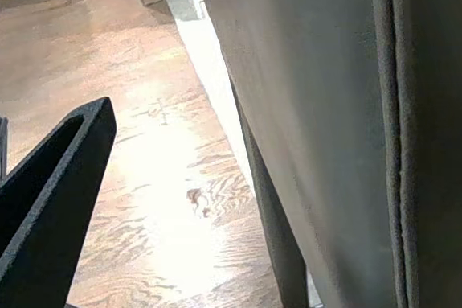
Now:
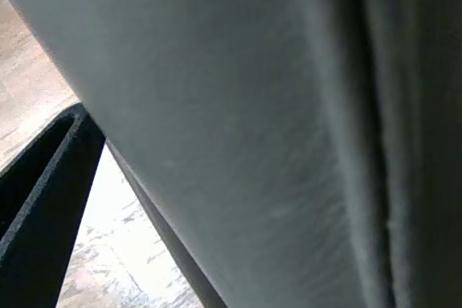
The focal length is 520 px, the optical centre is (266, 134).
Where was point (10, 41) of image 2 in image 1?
[73, 54]
